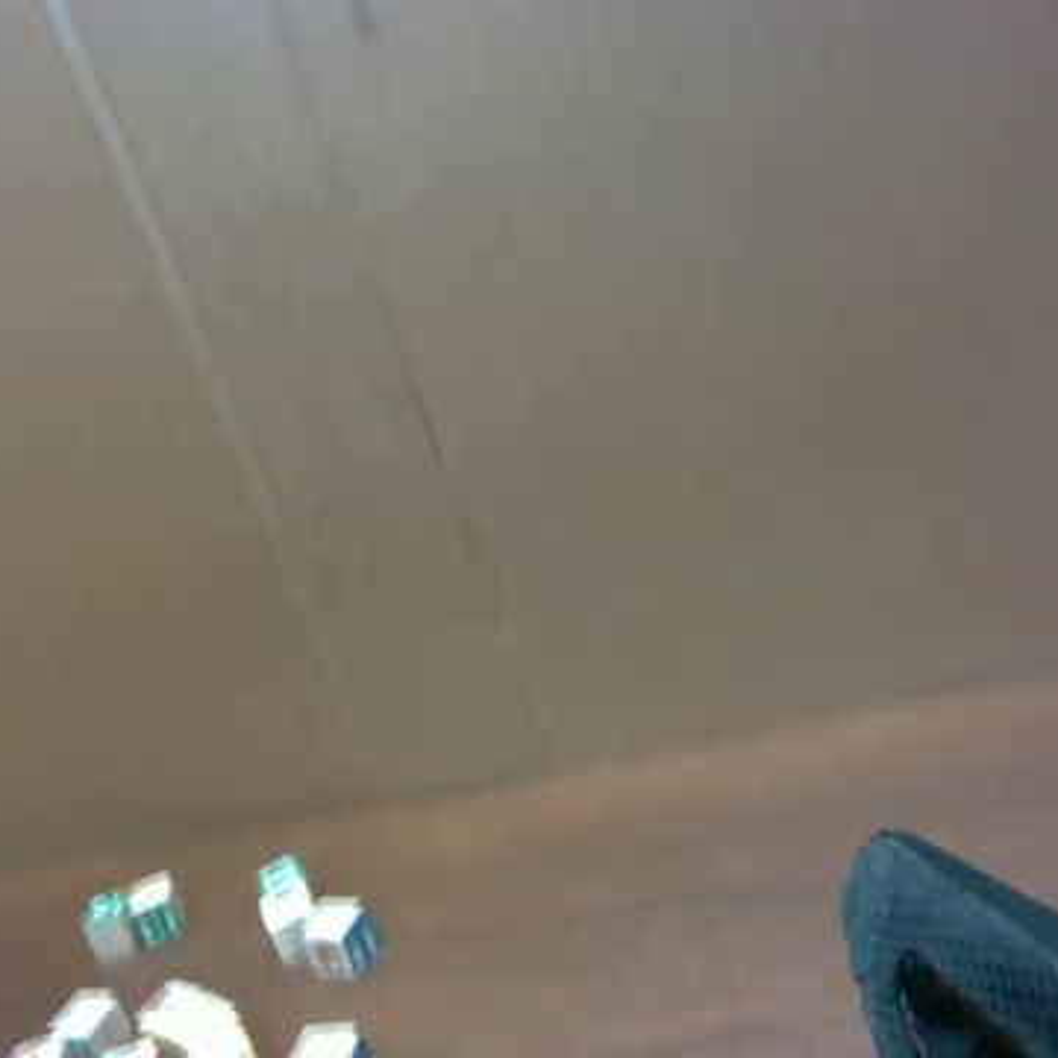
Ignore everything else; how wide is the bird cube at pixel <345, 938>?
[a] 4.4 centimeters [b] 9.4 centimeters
[a]

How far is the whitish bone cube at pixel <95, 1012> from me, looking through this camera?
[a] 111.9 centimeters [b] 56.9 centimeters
[b]

